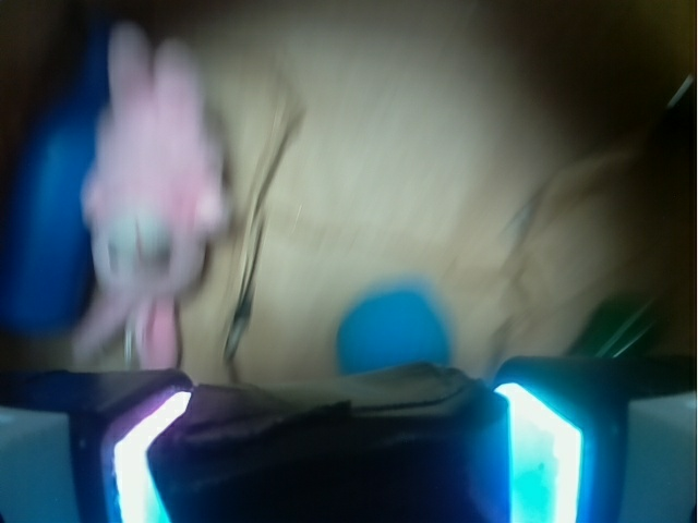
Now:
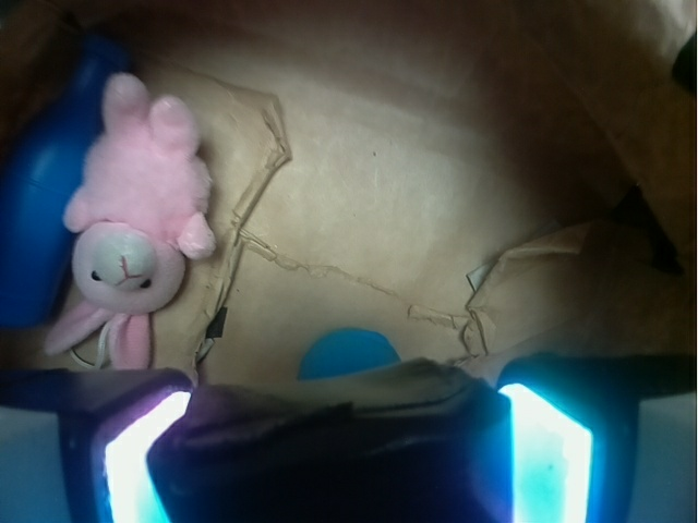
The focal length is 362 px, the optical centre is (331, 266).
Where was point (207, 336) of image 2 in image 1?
[235, 323]
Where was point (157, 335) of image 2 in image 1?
[184, 329]
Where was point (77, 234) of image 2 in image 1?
[94, 221]
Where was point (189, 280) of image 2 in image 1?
[211, 268]
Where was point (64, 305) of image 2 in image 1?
[89, 305]
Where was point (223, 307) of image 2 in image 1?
[248, 293]
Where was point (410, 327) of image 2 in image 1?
[451, 291]
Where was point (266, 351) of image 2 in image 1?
[298, 335]
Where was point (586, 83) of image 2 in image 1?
out of view
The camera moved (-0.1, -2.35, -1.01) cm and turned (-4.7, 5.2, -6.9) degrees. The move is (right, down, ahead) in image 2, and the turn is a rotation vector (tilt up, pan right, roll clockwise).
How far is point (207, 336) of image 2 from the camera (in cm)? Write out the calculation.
Match in image 1: (235, 323)
Lens distortion: small
Without the rotation = (235, 323) rotated by (4.7, -5.2, 6.9) degrees = (195, 280)
Shift in y = 280 - 336 = -56 px
Pixels from centre = 280 - 266 = 14 px
Depth = (focal length * move down - pixels from centre * move ahead) / shift = (362 * (-2.35) - 14 * (-1.01)) / (-56) = (-850.7 - (-14.14)) / (-56) = -836.56 / (-56) = 14.9 cm
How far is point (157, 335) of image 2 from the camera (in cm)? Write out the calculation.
Match in image 1: (184, 329)
Lens distortion: small
Without the rotation = (184, 329) rotated by (4.7, -5.2, 6.9) degrees = (141, 280)
Shift in y = 280 - 335 = -55 px
Pixels from centre = 280 - 266 = 14 px
Depth = (focal length * move down - pixels from centre * move ahead) / shift = (362 * (-2.35) - 14 * (-1.01)) / (-55) = (-850.7 - (-14.14)) / (-55) = -836.56 / (-55) = 15.2 cm
